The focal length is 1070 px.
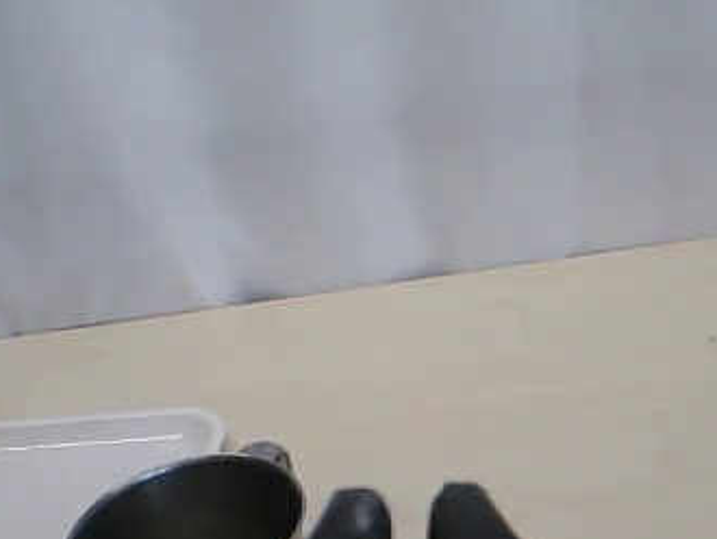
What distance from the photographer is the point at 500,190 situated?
0.706m

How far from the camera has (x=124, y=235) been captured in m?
0.711

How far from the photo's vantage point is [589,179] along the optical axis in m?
0.705

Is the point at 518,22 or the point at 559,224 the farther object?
the point at 559,224

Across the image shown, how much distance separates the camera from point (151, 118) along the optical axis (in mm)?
676

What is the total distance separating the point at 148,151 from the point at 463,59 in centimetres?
20.6

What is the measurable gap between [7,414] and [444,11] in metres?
0.352

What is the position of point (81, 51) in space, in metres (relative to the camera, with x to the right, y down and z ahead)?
(-0.166, -0.131, 0.657)

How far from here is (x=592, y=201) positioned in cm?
71.2

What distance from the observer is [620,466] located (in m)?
0.495

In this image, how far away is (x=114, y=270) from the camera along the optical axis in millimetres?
722

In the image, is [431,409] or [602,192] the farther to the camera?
[602,192]

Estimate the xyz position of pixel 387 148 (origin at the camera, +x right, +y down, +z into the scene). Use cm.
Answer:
(1.9, -7.7, 69.0)

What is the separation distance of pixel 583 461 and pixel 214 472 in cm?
19.2

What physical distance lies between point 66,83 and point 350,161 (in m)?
0.181

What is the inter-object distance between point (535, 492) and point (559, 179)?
27.7 cm

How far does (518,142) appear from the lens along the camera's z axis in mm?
692

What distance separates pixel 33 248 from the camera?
0.714m

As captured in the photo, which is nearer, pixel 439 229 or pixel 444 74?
pixel 444 74

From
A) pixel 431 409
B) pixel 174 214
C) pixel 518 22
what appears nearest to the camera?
pixel 431 409

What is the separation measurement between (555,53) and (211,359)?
0.284m

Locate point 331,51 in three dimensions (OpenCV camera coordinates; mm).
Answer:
(-16, -133, 662)

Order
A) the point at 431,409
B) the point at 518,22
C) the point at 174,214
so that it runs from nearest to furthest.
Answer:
1. the point at 431,409
2. the point at 518,22
3. the point at 174,214
